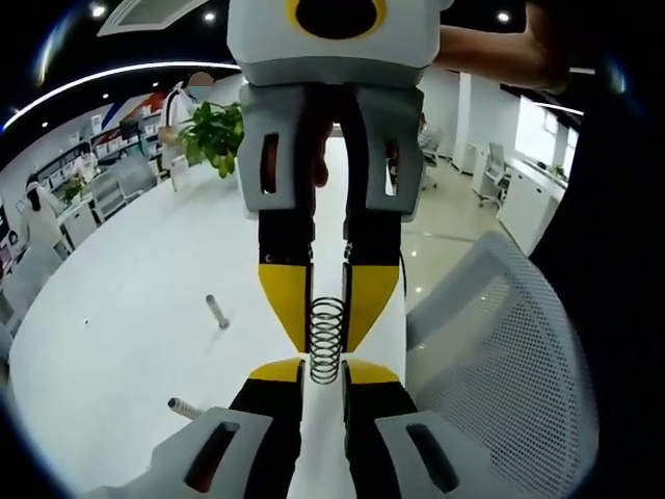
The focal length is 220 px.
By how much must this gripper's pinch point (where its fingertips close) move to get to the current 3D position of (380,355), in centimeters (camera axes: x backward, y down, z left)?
(-12.9, 5.8, -6.2)

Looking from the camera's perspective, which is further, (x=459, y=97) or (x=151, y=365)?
(x=459, y=97)

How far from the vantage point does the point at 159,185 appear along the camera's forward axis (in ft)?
2.956

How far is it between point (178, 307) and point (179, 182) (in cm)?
67.4

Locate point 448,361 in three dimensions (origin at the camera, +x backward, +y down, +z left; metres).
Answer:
(-0.223, 0.127, -0.152)

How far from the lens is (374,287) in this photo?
9.0cm

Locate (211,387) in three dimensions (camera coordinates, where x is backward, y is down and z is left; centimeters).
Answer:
(-20.3, 15.2, 13.7)

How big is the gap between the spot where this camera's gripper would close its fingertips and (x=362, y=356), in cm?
14.6

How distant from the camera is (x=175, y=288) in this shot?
1.074 ft

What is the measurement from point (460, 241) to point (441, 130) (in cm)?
397.3

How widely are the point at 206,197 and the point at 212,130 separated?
23.5 cm

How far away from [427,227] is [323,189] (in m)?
1.748

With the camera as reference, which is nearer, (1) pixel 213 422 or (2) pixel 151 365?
(1) pixel 213 422

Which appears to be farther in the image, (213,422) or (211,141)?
(211,141)

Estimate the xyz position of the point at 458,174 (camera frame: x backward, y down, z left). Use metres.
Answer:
(-3.772, -1.785, -2.776)

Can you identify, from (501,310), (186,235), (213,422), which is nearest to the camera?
(213,422)

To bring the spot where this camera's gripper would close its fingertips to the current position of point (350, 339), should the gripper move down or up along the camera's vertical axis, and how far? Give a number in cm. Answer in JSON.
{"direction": "up", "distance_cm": 2.1}

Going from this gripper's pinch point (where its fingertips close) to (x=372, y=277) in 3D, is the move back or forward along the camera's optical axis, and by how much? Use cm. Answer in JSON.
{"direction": "back", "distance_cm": 2.6}

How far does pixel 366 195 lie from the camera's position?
8.5 cm

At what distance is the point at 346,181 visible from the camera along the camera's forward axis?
705mm

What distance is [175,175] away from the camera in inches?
27.14

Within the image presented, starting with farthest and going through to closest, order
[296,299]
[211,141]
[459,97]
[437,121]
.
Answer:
[437,121] > [459,97] > [211,141] > [296,299]

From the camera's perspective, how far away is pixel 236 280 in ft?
1.144

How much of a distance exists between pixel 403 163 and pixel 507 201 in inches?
111.08

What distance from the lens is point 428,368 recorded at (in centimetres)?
24.3

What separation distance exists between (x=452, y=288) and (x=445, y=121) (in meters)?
5.652

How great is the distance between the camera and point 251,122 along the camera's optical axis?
77mm
